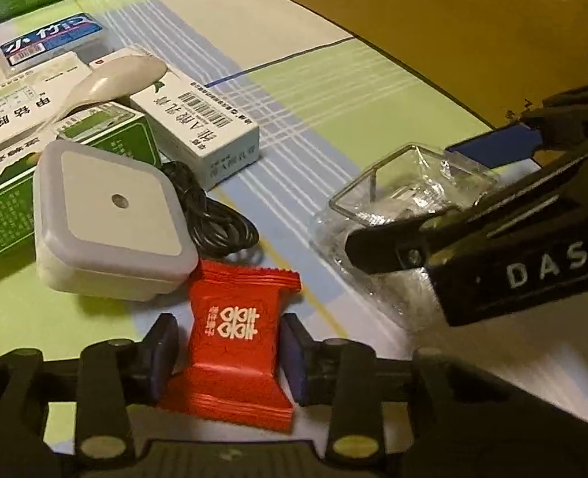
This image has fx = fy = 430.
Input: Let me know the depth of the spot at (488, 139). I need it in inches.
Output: 7.3 in
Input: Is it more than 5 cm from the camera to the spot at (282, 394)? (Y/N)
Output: Y
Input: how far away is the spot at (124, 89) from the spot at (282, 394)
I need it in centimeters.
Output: 18.3 cm
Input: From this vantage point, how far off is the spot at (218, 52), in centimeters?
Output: 30.3 cm
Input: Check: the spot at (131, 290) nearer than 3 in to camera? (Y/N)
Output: N
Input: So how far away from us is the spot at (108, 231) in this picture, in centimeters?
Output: 14.3 cm
